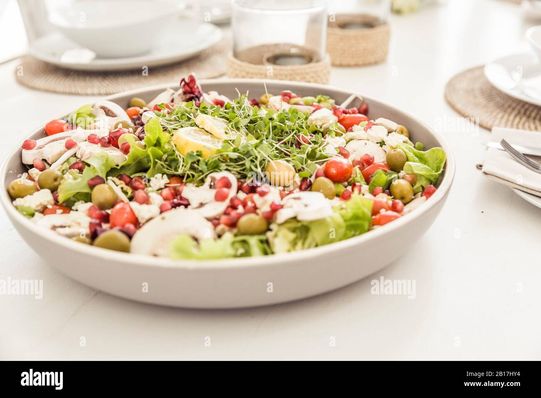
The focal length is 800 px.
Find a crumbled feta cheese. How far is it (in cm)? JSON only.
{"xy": [36, 200], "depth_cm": 56.0}
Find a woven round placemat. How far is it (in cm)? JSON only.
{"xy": [118, 79], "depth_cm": 91.3}
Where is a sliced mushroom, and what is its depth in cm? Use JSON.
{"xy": [169, 230], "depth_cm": 51.3}
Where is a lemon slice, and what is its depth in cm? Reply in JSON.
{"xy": [195, 141], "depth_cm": 59.3}
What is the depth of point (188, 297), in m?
0.49
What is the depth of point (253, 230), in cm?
51.8
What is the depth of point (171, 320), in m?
0.52
